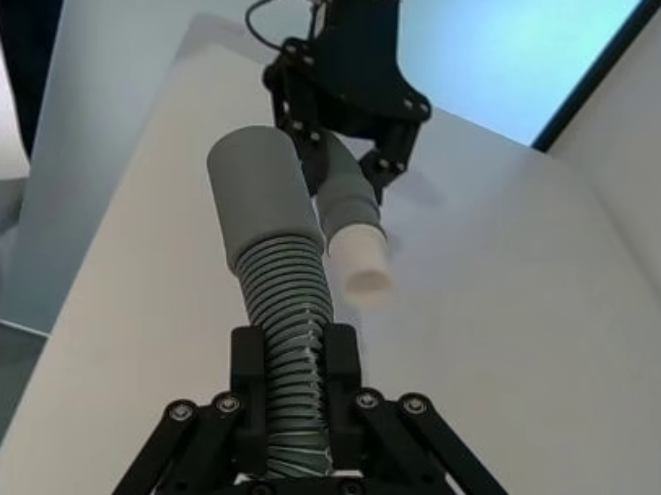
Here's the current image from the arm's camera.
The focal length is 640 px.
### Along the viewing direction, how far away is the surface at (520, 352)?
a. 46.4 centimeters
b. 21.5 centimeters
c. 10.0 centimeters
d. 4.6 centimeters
a

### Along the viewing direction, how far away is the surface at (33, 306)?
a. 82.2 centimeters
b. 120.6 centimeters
b

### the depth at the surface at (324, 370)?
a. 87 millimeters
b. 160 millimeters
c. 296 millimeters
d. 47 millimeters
b

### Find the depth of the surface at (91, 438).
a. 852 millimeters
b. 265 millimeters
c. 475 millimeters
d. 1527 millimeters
b

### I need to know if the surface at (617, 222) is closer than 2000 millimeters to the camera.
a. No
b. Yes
b

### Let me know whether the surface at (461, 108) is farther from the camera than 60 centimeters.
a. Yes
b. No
a

